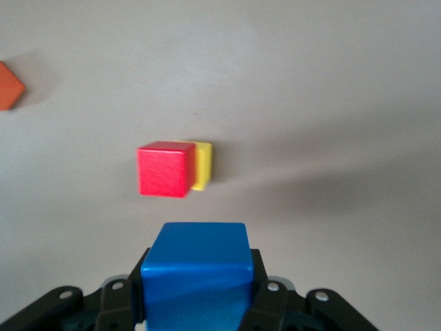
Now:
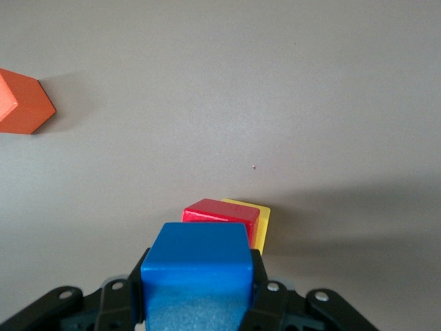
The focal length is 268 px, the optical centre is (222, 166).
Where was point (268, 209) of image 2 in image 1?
[209, 144]
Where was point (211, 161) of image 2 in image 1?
[161, 113]
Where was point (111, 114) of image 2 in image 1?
[73, 84]
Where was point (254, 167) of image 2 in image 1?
[195, 114]
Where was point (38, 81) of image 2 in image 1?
[2, 62]
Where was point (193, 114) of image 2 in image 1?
[141, 76]
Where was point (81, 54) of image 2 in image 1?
[35, 32]
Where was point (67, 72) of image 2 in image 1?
[26, 51]
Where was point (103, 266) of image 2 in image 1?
[93, 207]
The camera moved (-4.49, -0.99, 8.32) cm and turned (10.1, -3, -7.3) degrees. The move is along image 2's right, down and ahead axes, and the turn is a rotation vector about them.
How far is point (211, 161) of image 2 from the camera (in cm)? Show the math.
In image 1: (161, 113)
Lens distortion: small
Without the rotation = (161, 113) rotated by (-10.1, 3, 7.3) degrees = (181, 155)
Disparity in x = 181 - 211 = -30 px
Pixels from centre = 181 - 222 = -41 px
Depth = (focal length * move right - pixels from centre * move ahead) / disparity = (268 * (-4.49) - (-41) * 8.32) / (-30) = (-1203.32 - (-341.12)) / (-30) = -862.2 / (-30) = 28.7 cm
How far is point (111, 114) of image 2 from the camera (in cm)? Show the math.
In image 1: (73, 84)
Lens distortion: small
Without the rotation = (73, 84) rotated by (-10.1, 3, 7.3) degrees = (104, 119)
Disparity in x = 104 - 111 = -7 px, too small to triangulate
Estimated depth: about 30.3 cm
